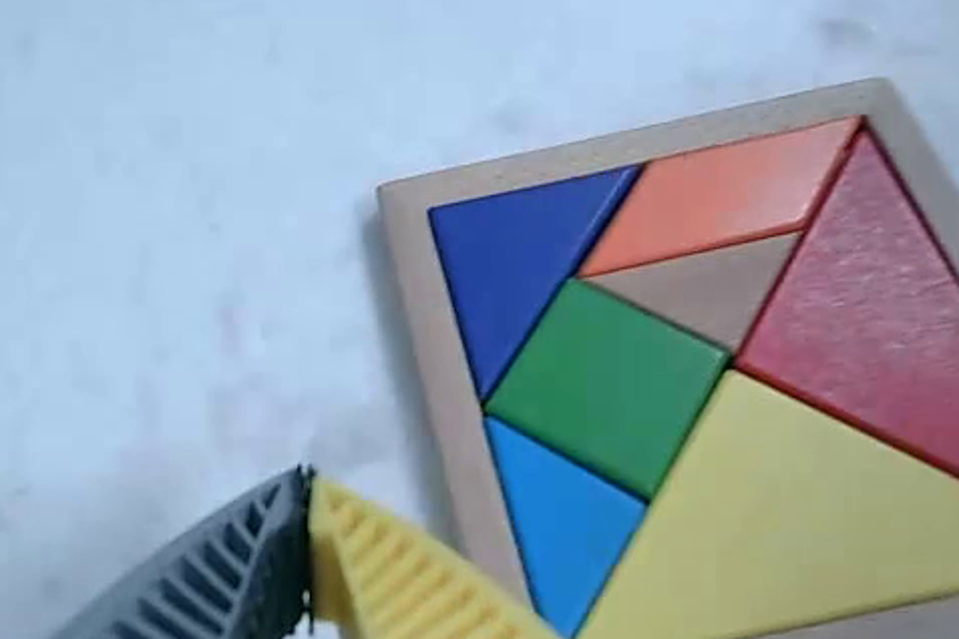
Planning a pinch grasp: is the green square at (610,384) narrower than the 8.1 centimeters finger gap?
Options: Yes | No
Yes

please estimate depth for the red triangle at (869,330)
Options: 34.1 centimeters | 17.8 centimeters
17.8 centimeters

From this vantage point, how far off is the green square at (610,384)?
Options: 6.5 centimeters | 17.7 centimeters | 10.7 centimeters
17.7 centimeters

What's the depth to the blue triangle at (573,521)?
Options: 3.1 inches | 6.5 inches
6.5 inches

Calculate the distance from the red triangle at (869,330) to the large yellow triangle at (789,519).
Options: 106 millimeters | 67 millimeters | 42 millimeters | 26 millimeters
42 millimeters

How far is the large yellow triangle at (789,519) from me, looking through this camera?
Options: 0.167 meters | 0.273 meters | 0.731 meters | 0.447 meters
0.167 meters

